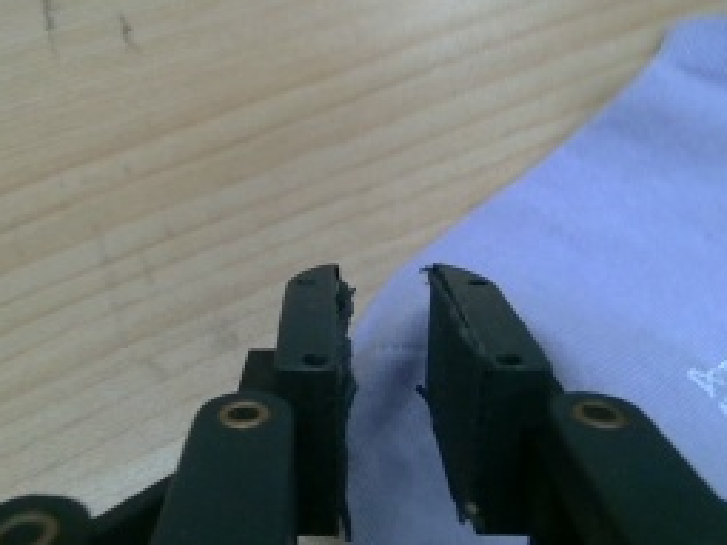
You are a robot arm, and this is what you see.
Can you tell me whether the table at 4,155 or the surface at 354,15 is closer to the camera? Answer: table at 4,155
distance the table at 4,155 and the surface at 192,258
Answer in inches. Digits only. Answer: 2.4
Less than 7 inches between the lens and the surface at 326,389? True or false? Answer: True.
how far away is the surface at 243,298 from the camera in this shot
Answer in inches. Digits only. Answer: 5.4
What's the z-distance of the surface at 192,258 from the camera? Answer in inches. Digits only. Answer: 5.6
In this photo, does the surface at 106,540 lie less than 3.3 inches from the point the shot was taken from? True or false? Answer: True.
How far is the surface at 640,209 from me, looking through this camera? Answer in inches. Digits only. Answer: 5.7
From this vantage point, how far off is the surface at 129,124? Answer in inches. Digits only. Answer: 6.3
